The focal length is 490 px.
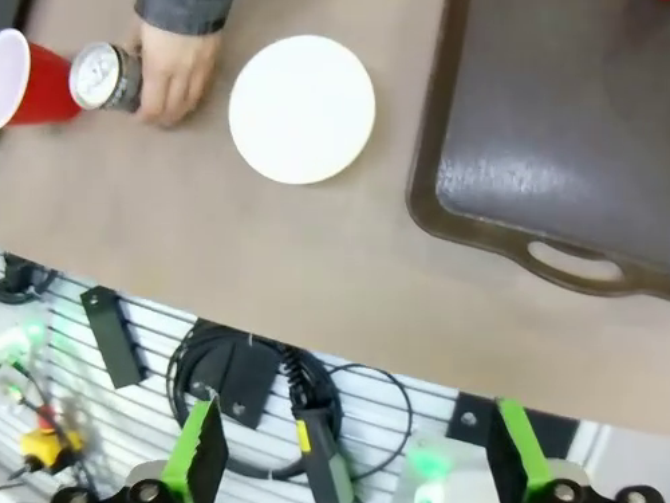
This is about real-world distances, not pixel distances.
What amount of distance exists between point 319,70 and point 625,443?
4.607 ft

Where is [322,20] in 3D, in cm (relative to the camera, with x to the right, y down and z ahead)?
(-1.2, -20.1, 39.2)

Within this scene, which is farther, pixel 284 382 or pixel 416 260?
pixel 284 382

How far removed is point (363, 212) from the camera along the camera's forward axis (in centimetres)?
40.0

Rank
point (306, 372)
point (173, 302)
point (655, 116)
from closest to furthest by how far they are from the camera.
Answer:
1. point (655, 116)
2. point (173, 302)
3. point (306, 372)

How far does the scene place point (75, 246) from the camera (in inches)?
18.93

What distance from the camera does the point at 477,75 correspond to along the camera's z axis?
0.362 m

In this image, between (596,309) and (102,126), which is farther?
(102,126)

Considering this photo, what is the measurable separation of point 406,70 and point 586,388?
30.8 cm

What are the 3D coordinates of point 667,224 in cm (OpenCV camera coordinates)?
(27.2, -2.6, 33.4)

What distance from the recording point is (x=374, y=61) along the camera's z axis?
0.385 meters

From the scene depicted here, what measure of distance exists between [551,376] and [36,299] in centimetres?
72.5

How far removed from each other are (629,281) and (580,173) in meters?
0.093

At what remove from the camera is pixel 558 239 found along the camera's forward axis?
359 millimetres

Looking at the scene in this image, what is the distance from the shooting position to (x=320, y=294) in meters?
0.416

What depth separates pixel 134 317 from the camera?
641mm

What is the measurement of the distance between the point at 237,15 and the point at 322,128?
6.38 inches

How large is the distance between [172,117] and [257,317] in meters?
0.193

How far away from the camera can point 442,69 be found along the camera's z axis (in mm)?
352

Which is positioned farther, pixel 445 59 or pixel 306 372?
pixel 306 372

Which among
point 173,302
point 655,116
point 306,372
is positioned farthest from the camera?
point 306,372

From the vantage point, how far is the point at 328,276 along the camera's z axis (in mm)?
413

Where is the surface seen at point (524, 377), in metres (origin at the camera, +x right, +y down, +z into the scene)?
(0.160, 0.105, 0.380)
